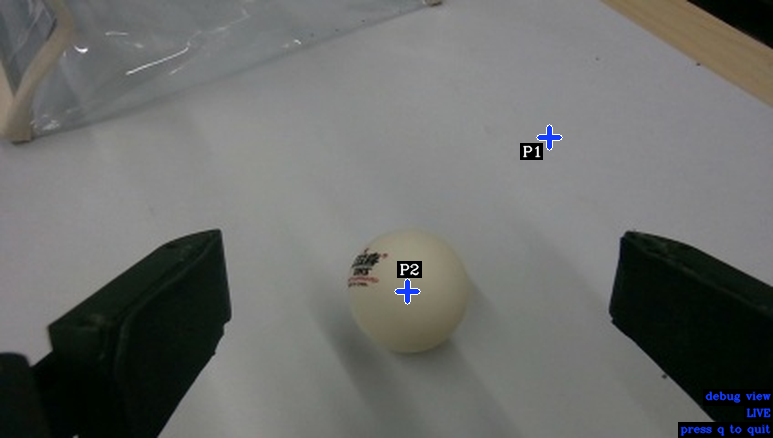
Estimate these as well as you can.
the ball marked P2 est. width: 1.4 inches
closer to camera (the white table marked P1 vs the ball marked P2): the ball
